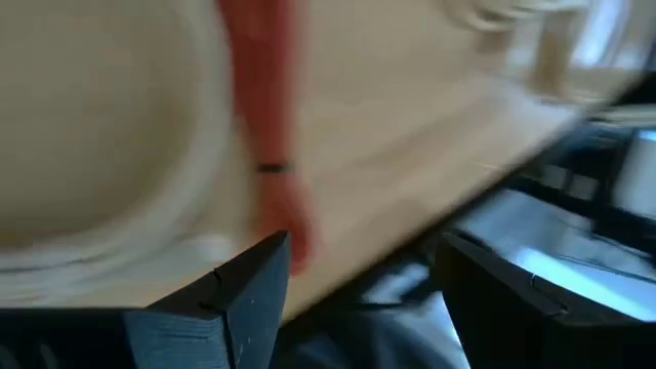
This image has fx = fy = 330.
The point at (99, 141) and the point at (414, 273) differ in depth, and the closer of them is the point at (99, 141).
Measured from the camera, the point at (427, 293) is 0.262 m away.
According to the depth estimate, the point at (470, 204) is 0.329 m from the camera.
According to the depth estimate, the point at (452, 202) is 0.319 m from the camera.
